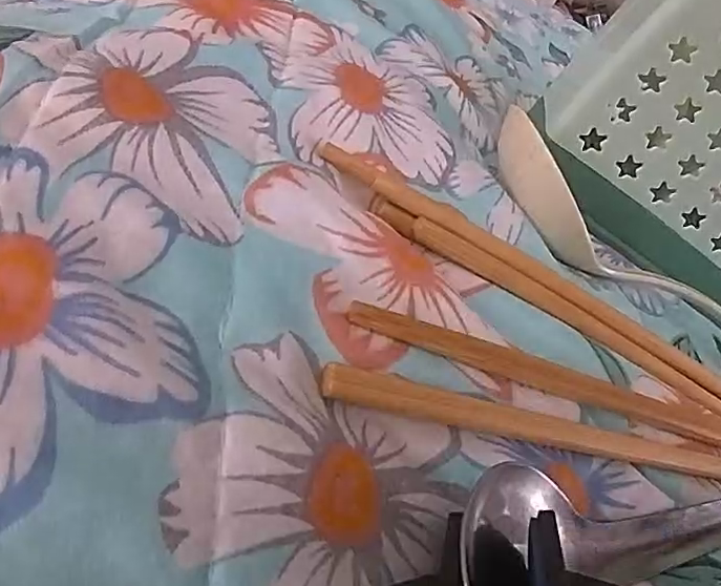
From where the picture was taken, pixel (293, 88) is about 16.8 centimetres away.
Of pixel (167, 306) and pixel (651, 91), the one nearer the lens is pixel (167, 306).
Of pixel (581, 404) and pixel (348, 505), the one nearer the lens is pixel (348, 505).
Pixel (162, 541) sits 8.3 centimetres from the camera.
The segment joining pixel (162, 541) and pixel (348, 505) has a length of 3.3 centimetres.
